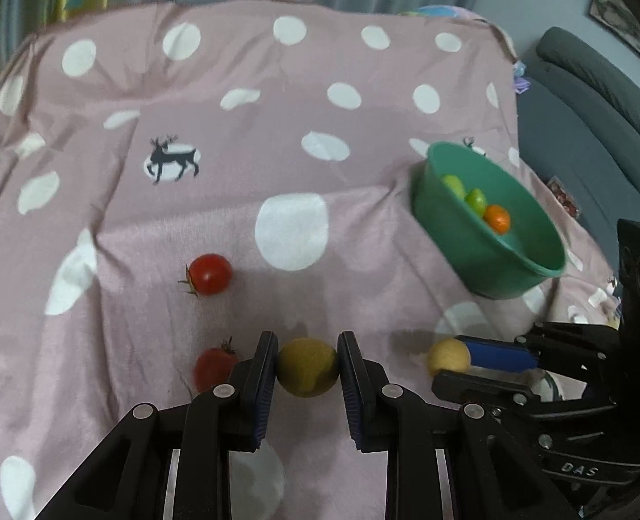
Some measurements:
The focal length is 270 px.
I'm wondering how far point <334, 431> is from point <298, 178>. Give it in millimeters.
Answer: Close to 247 millimeters.
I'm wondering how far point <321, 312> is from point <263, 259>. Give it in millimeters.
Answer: Close to 63 millimeters.
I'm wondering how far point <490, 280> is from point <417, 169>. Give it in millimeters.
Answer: Close to 158 millimeters.
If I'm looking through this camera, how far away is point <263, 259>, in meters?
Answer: It's about 0.22 meters away.
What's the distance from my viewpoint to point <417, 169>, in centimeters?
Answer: The camera is 31 centimeters from point <417, 169>.
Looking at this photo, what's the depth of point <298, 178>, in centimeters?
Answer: Roughly 29 centimeters.
